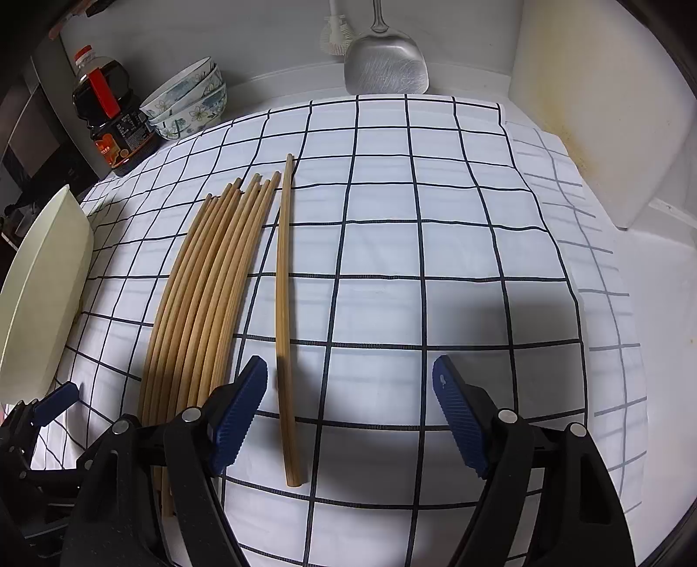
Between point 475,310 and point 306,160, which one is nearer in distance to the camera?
point 475,310

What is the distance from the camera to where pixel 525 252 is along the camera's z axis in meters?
0.137

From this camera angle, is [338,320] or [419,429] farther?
[338,320]

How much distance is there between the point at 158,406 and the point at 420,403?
0.470ft

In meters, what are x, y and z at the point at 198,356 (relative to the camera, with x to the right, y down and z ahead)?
(-0.084, 0.032, 0.129)

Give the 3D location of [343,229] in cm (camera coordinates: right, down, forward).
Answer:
(-0.4, -4.2, 16.2)

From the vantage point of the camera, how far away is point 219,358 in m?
0.128

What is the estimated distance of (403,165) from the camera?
0.612 ft

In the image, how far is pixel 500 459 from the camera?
0.174 ft

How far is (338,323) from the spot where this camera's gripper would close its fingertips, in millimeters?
25

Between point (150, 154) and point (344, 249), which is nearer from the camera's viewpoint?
point (344, 249)

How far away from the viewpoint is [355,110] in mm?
211

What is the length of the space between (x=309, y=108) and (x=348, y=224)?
0.517 feet

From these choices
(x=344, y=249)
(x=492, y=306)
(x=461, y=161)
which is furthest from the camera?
(x=461, y=161)

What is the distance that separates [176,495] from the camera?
40 mm

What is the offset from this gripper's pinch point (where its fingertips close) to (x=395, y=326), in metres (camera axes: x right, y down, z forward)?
(0.021, -0.022, 0.002)

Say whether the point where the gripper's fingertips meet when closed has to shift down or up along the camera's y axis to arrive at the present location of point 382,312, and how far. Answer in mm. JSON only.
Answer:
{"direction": "up", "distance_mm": 29}

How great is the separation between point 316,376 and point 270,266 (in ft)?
0.235

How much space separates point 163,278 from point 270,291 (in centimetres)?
9.6

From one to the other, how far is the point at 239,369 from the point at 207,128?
1.042 feet

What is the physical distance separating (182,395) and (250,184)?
16.2 centimetres

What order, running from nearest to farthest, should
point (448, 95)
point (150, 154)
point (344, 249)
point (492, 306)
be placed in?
point (492, 306) < point (344, 249) < point (448, 95) < point (150, 154)

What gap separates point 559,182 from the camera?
169 millimetres

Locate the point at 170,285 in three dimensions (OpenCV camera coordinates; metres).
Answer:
(-0.123, -0.009, 0.155)

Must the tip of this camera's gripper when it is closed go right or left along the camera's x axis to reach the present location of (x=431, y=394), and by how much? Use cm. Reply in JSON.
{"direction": "right", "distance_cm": 3.7}

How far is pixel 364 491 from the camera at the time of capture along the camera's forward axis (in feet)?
0.316

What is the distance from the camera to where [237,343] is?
0.135 m
